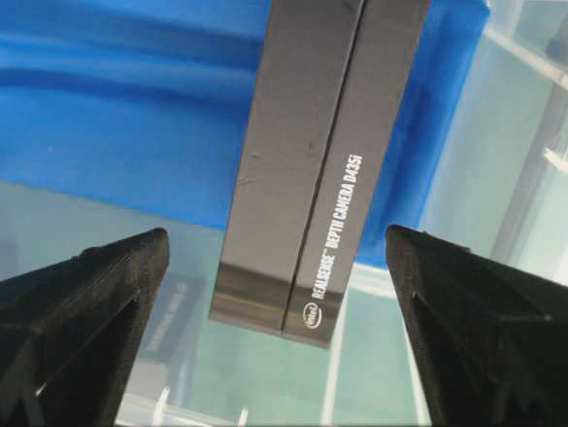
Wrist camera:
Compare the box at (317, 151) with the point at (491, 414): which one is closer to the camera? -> The point at (491, 414)
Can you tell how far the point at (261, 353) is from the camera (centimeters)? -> 26.9 cm
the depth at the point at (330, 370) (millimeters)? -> 265 mm
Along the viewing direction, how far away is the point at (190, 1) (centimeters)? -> 30.4 cm
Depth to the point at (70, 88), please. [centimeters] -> 32.9 cm
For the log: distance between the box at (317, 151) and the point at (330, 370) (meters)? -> 0.095 m
